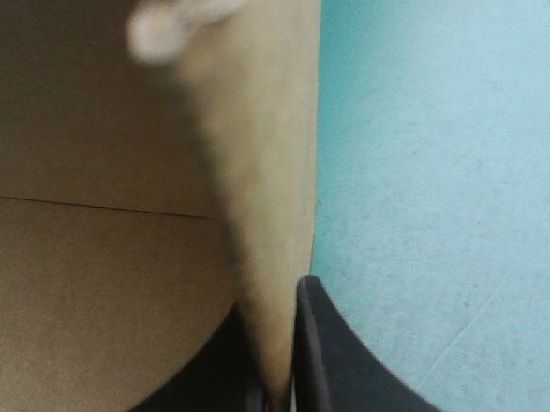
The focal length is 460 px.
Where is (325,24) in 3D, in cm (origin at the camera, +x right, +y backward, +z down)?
(3.0, -26.9, -10.6)

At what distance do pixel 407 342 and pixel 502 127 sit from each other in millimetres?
115

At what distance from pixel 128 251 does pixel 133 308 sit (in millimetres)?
27

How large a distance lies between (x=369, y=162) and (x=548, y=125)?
88 millimetres

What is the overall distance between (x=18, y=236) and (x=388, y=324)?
0.585ft

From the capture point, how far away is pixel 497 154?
0.730 ft

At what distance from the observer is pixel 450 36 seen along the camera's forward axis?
0.252 m

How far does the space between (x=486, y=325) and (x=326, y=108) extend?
0.421 feet

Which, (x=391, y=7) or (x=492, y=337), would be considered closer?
(x=492, y=337)

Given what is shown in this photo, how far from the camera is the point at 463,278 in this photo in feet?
0.665

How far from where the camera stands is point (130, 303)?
213 mm

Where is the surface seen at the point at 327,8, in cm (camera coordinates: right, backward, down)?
(3.1, -27.3, -11.8)

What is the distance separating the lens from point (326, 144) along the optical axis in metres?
0.236

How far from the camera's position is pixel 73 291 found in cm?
21.9

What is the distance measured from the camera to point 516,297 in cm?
19.7

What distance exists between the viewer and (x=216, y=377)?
7.6 centimetres

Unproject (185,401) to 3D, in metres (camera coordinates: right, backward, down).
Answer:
(-0.013, -0.068, 0.028)

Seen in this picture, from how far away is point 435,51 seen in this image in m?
0.250

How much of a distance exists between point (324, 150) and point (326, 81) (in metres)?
0.043

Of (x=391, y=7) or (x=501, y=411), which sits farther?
(x=391, y=7)
